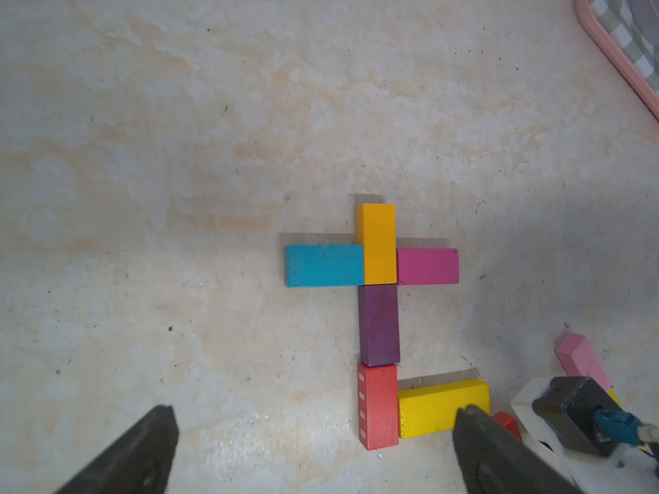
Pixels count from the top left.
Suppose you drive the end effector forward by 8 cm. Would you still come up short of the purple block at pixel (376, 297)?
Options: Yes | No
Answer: Yes
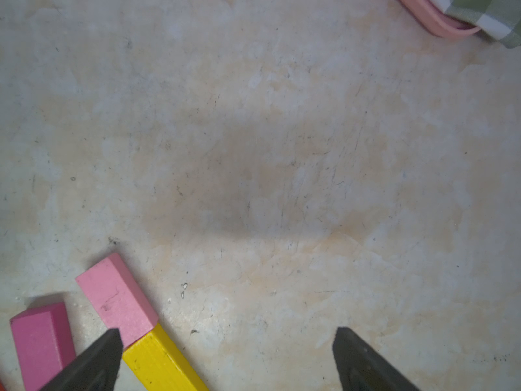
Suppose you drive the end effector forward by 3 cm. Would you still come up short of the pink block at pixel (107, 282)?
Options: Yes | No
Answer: Yes
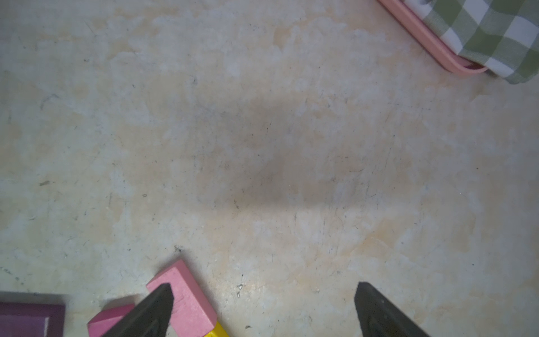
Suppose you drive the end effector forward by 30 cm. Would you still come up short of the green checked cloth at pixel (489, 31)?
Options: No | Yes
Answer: No
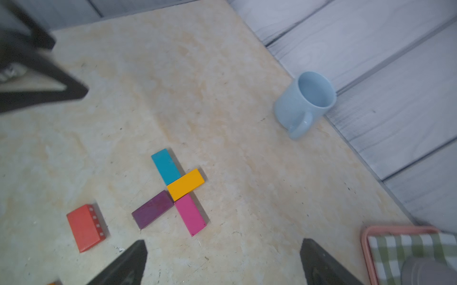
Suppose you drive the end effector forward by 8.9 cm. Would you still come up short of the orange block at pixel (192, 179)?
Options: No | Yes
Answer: Yes
